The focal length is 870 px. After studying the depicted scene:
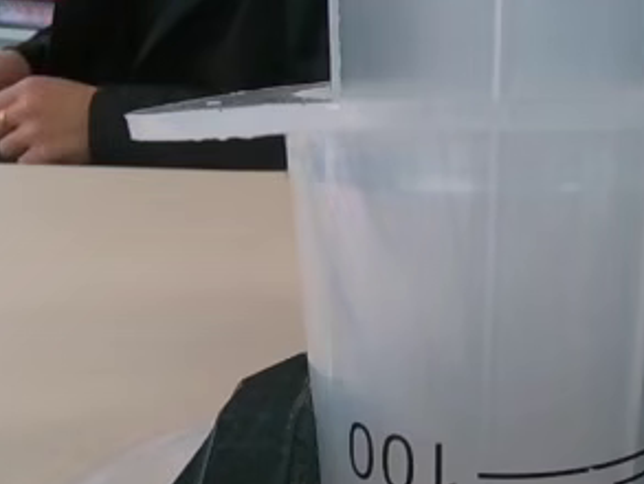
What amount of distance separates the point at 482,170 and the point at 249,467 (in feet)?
0.105

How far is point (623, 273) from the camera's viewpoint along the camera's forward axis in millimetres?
66

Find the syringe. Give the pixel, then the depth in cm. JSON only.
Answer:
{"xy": [497, 456], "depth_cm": 6.6}

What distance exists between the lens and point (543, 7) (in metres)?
0.066

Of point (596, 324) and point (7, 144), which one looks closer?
point (596, 324)

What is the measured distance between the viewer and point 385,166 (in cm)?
6.7

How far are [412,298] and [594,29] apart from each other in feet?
0.082

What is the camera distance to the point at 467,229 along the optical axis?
0.065 m

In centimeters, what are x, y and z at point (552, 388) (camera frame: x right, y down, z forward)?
(1.8, 1.1, 6.6)

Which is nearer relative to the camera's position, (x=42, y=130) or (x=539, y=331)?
(x=539, y=331)

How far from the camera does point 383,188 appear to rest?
0.067 metres

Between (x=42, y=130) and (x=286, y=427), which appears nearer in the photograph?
(x=286, y=427)

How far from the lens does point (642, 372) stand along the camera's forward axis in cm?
6.9

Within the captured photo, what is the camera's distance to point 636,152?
0.065 m

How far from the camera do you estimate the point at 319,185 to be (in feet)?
0.238

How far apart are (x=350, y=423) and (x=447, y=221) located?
2.0 centimetres

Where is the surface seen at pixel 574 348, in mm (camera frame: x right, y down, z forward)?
(20, 8, 66)
